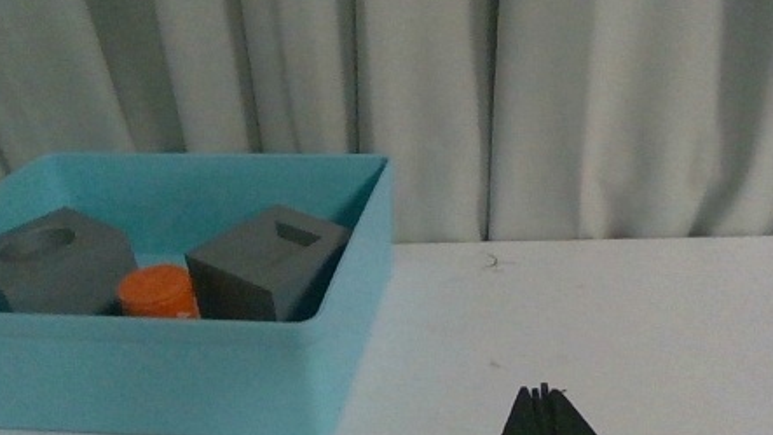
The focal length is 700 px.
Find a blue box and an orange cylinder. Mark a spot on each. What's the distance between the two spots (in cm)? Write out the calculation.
Blue box: pixel (264, 386), depth ≈ 40.9 cm
Orange cylinder: pixel (154, 290), depth ≈ 46.2 cm
Gap in the image plane ≈ 10.3 cm
Depth gap = 46.2 − 40.9 = 5.3 cm
Total distance = √(gap in the image plane² + depth gap²) = √(10.3² + 5.3²) = 11.6 cm
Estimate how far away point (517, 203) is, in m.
0.633
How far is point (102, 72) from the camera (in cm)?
57.6
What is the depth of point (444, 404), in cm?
47.2
